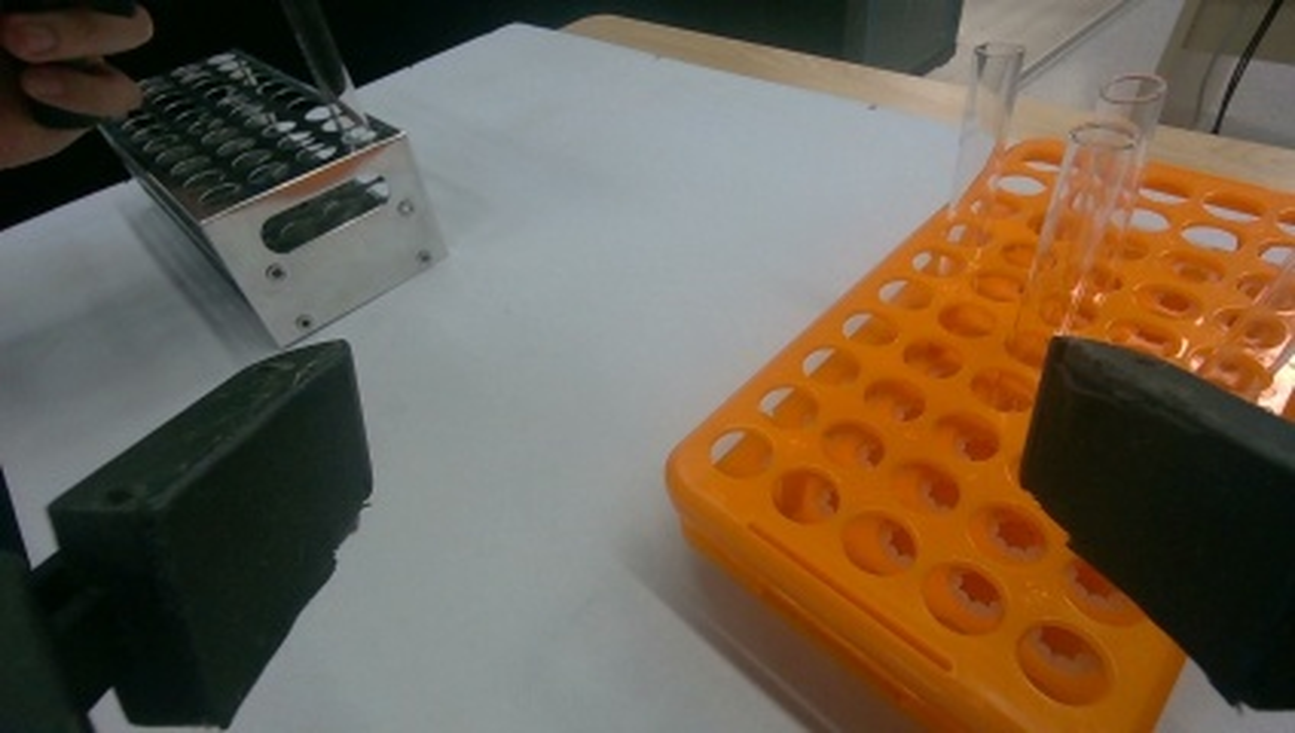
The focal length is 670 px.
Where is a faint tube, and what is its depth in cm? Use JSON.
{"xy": [1000, 56], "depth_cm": 20.9}
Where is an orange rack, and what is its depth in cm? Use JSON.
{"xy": [850, 499], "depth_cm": 17.7}
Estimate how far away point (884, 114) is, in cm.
43.3
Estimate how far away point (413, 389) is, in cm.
29.9
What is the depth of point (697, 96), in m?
0.488
